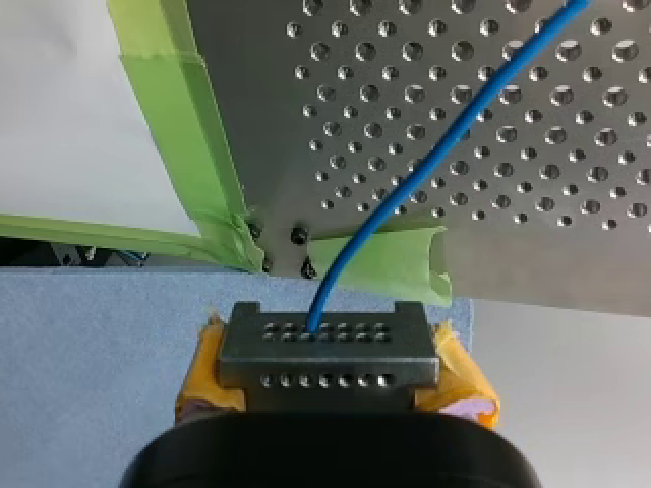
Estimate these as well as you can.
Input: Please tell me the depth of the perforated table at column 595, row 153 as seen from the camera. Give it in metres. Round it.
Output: 0.27 metres.
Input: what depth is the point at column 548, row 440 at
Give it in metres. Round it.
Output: 0.77 metres.
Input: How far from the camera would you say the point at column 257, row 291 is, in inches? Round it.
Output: 16 inches.
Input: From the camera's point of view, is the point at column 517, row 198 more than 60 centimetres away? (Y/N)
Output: N.
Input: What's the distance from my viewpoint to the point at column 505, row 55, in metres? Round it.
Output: 0.25 metres.
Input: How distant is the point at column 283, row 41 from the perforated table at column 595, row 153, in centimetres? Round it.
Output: 15 centimetres.
